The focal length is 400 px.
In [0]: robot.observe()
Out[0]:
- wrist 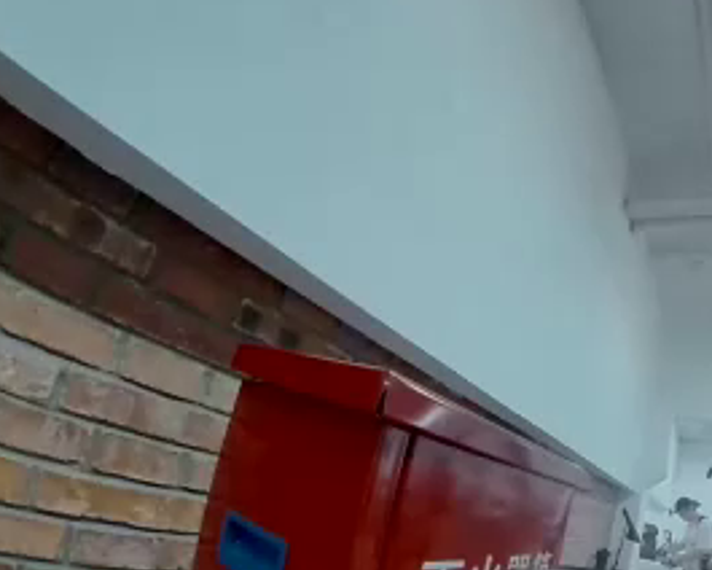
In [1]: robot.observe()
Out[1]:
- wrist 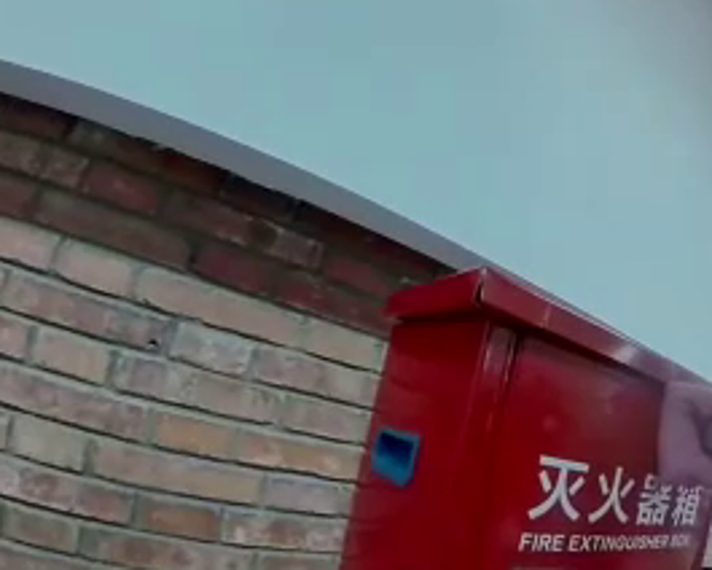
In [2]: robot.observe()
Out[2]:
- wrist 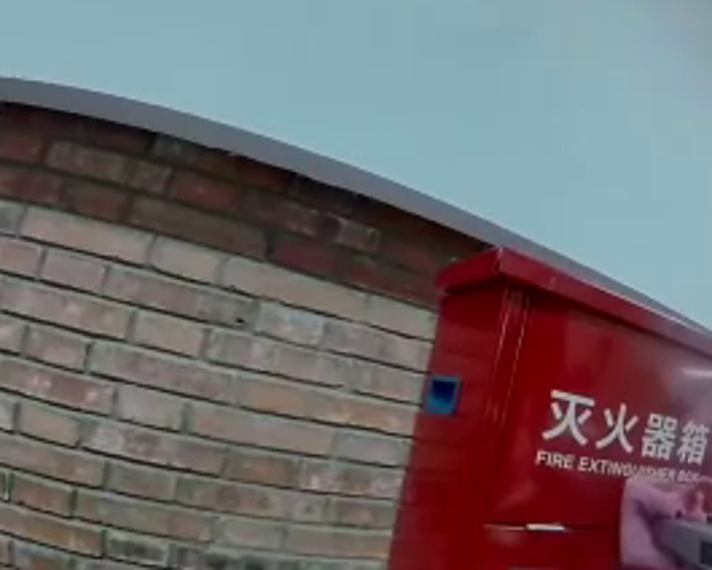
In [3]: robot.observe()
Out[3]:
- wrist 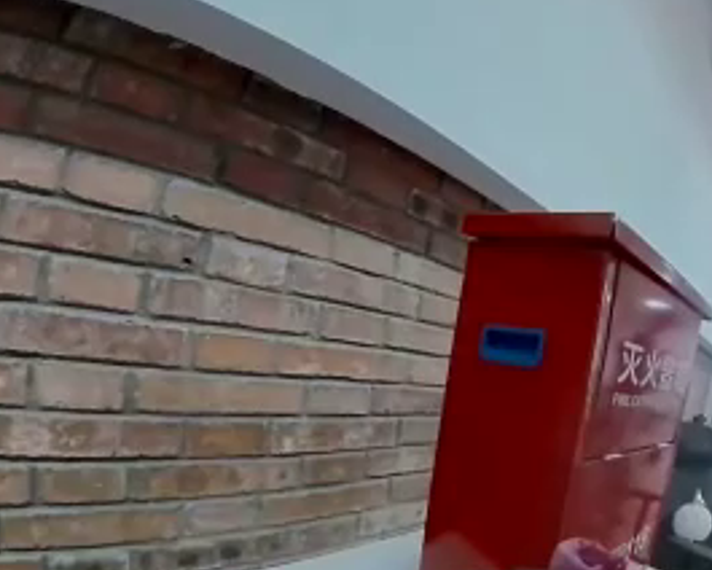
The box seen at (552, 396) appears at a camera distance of 0.322 metres.
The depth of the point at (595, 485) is 0.309 metres.
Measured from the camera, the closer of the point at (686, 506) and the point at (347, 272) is the point at (347, 272).
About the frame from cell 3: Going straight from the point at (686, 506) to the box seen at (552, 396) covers 1.198 metres.
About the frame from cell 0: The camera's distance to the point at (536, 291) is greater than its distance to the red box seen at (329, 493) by 0.828 metres.
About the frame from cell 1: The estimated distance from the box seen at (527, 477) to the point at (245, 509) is 0.475 metres.
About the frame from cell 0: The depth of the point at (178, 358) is 0.558 metres.
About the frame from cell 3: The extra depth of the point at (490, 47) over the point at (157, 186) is 0.104 metres.
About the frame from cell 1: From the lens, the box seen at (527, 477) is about 0.219 metres away.
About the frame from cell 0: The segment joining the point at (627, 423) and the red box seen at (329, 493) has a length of 2.407 metres.
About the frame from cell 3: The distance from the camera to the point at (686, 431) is 1.121 metres.
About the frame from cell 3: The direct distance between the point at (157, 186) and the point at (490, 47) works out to 0.532 metres.
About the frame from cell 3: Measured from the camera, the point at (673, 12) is 1.154 metres away.
